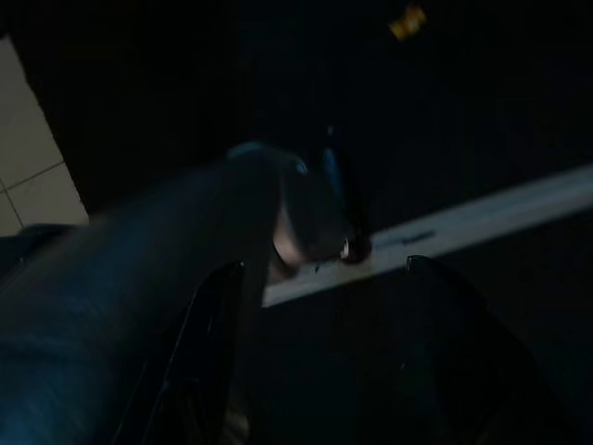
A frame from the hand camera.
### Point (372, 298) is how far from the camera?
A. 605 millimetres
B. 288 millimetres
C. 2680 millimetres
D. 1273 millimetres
A. 605 millimetres

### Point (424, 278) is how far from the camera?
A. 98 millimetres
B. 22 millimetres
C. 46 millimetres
A. 98 millimetres

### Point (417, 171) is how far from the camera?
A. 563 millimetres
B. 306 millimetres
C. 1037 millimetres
A. 563 millimetres

